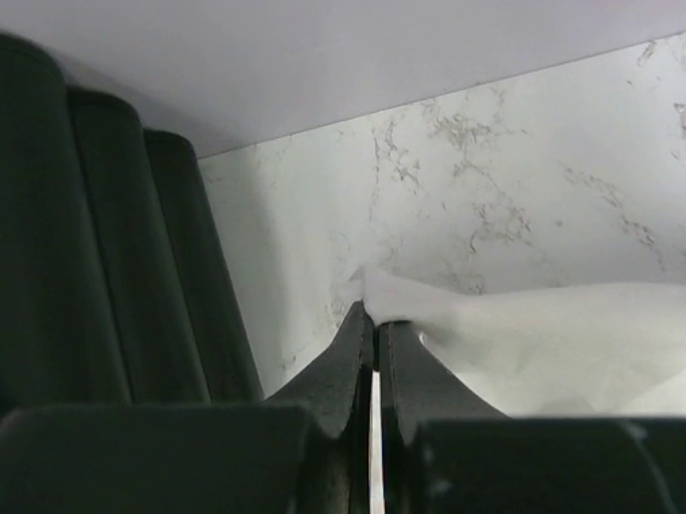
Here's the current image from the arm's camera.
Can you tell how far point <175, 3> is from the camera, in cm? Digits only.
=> 24.0
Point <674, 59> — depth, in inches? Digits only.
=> 12.1
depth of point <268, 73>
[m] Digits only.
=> 0.304
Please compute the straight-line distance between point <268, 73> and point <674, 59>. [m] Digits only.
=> 0.249
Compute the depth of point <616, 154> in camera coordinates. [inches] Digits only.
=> 12.2
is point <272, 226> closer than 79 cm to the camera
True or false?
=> true
